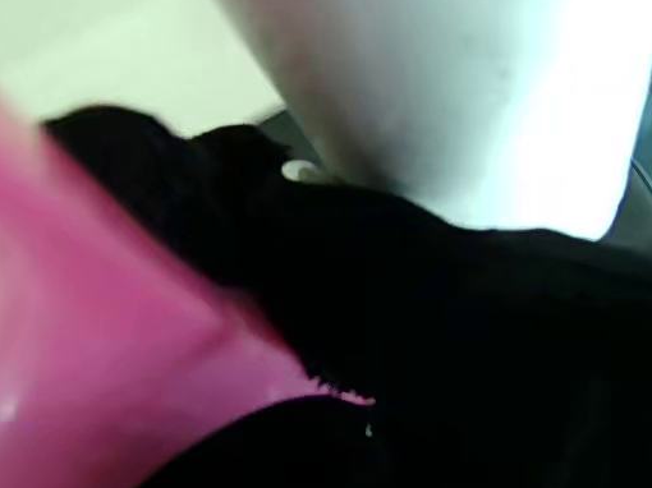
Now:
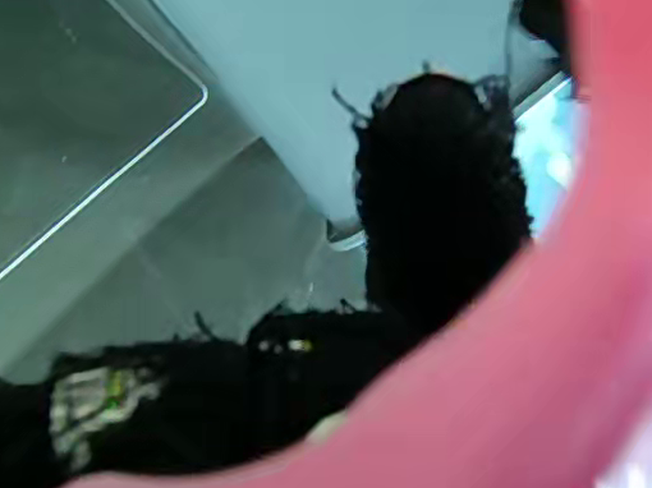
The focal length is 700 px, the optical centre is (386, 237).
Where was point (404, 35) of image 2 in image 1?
out of view
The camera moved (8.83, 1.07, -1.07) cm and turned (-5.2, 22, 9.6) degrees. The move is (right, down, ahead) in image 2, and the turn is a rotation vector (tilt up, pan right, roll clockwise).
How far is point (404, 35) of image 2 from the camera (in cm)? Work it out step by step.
Match in image 1: out of view, so can't triangulate
Estimated depth: about 30.3 cm
